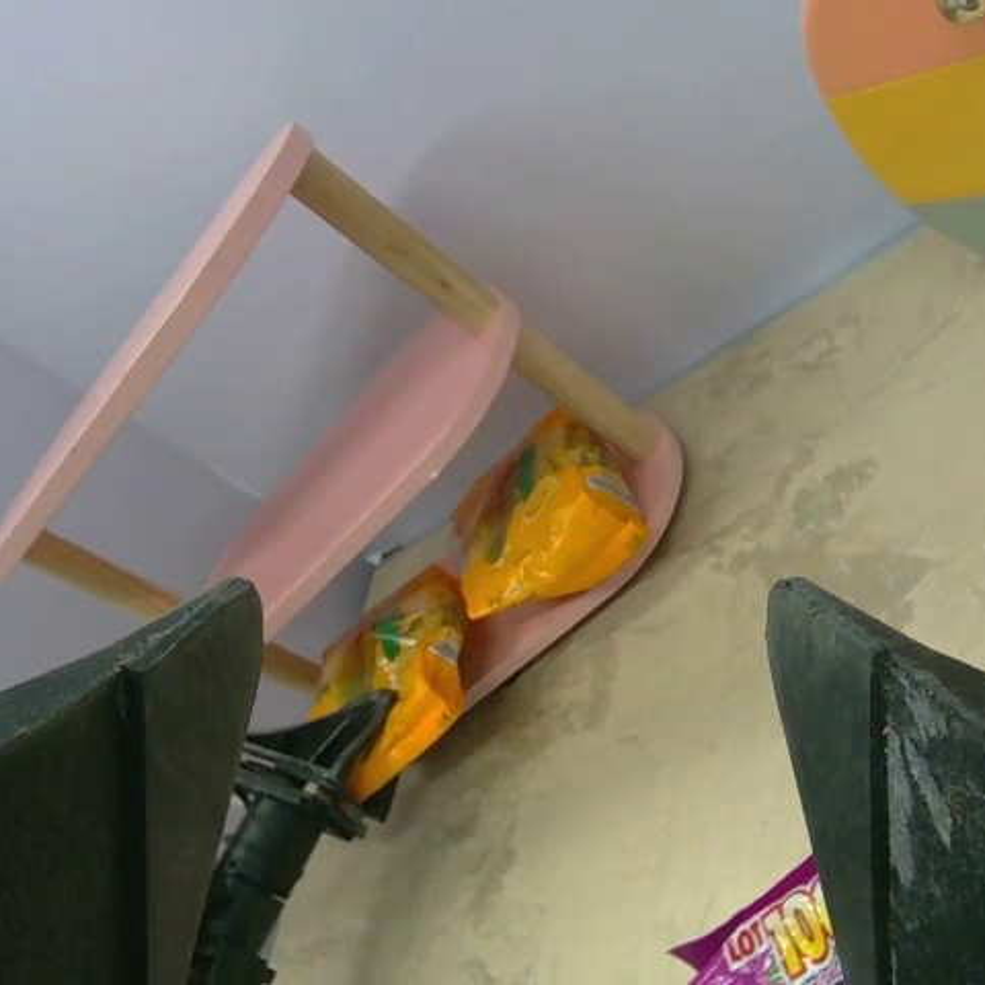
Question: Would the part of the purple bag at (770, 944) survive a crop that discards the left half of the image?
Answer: Yes

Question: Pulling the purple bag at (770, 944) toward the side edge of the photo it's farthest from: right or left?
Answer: Left

